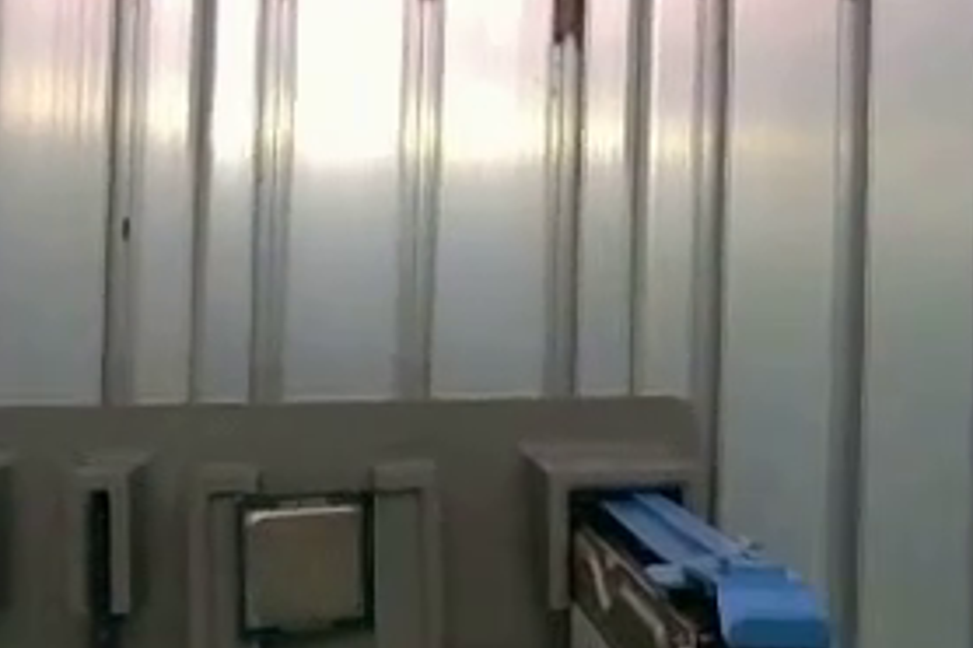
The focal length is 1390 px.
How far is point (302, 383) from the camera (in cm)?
37.6
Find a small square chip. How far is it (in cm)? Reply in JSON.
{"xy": [299, 562], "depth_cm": 35.8}
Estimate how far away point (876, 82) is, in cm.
38.6
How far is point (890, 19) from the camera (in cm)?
38.6
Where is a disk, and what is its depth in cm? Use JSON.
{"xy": [691, 642], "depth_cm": 22.4}
